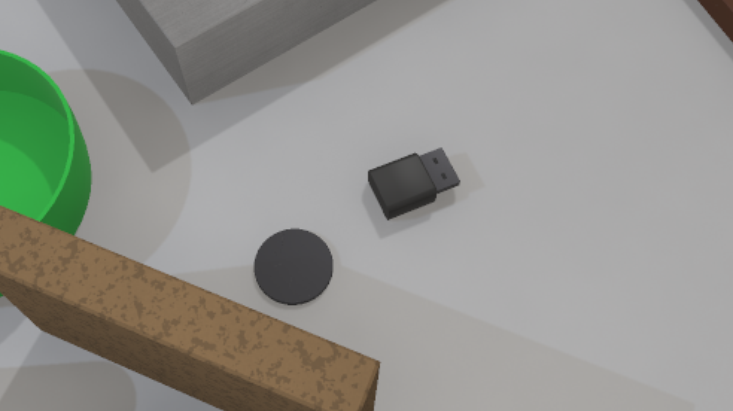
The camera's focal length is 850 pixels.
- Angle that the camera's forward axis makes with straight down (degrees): 25
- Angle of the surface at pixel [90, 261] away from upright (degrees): 90
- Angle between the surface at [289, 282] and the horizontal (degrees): 0
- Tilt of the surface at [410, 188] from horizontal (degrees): 1
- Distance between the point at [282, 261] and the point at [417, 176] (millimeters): 52
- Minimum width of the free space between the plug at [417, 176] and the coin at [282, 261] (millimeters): 22
